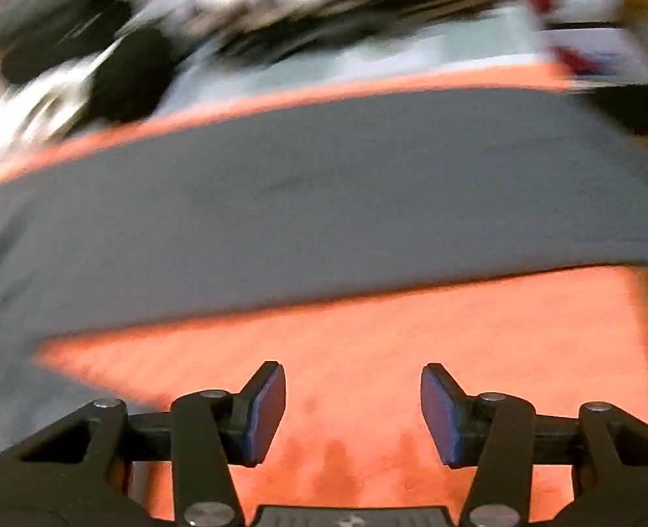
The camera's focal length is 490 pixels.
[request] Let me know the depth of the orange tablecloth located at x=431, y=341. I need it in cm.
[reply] 25.5
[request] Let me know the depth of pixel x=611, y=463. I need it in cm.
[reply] 6.4
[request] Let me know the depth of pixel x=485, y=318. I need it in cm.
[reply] 25.3
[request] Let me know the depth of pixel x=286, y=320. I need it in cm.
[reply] 29.2
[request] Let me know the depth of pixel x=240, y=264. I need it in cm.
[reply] 32.2
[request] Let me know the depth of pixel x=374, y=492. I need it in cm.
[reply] 21.5
